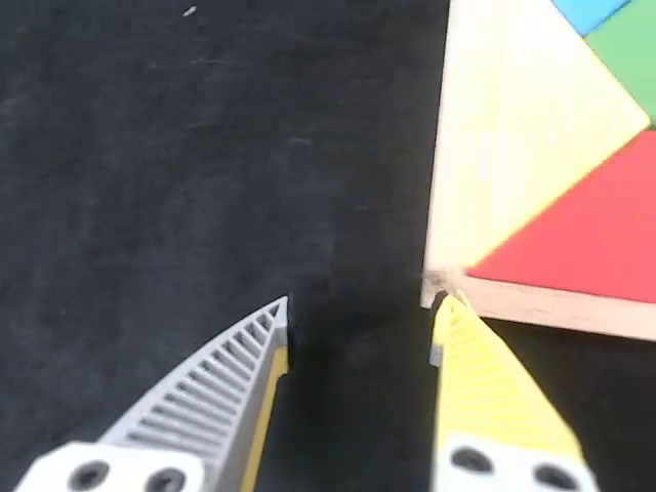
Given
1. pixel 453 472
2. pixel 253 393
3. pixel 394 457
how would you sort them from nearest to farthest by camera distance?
pixel 453 472 < pixel 253 393 < pixel 394 457

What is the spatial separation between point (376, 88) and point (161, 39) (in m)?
0.067

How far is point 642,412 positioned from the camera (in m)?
0.131

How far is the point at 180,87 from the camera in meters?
0.141

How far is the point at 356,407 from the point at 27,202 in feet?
0.368

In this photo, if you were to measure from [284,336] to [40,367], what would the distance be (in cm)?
7.4

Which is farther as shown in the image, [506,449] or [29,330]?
[29,330]

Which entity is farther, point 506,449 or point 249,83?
point 249,83

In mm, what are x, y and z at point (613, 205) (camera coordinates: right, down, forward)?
(86, -10, 135)

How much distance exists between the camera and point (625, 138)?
5.39 inches

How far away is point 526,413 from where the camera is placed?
0.085m

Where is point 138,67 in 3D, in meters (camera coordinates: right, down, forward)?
(-0.054, -0.052, 0.141)

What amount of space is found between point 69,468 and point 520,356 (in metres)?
0.114

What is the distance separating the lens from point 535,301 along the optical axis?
0.134 m

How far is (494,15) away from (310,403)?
0.126m

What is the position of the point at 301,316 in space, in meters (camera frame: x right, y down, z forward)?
(-0.004, 0.022, 0.134)

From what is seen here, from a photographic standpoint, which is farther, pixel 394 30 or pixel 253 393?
pixel 394 30

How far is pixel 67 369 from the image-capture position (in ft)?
0.435

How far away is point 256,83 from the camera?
14.1cm

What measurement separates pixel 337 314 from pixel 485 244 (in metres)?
0.047

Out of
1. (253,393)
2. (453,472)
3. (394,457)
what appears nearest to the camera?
(453,472)

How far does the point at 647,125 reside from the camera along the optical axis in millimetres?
137

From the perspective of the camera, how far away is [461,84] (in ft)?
0.453
